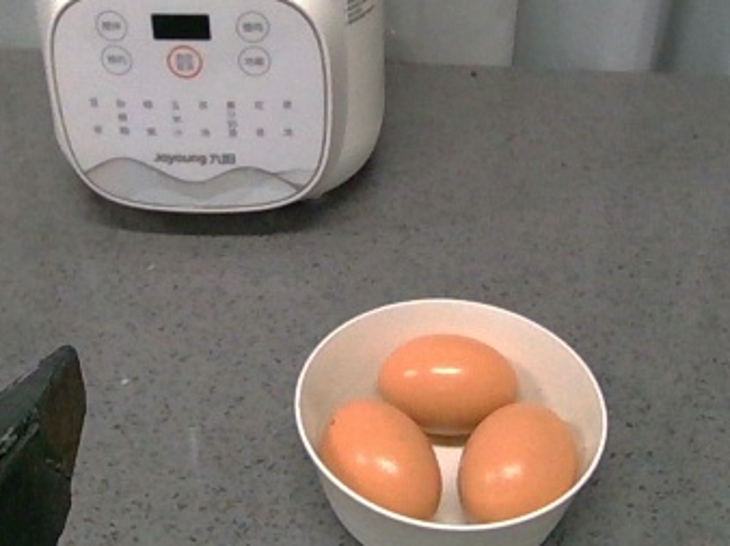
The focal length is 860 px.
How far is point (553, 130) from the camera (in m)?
0.614
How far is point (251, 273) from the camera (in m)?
0.472
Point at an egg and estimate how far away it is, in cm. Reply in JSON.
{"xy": [374, 447], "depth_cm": 31.4}
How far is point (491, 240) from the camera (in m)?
0.497
